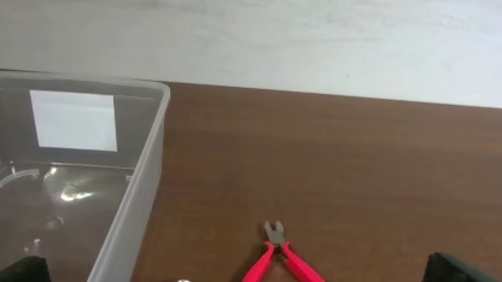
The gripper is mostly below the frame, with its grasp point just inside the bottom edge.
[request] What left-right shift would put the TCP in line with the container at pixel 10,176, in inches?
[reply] About 9.1 in left, I think.
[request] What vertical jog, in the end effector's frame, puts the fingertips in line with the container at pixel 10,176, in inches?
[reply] Move 5.4 in down.
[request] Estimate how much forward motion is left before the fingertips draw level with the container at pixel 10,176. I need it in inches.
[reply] Roughly 10.4 in ahead of the tips.
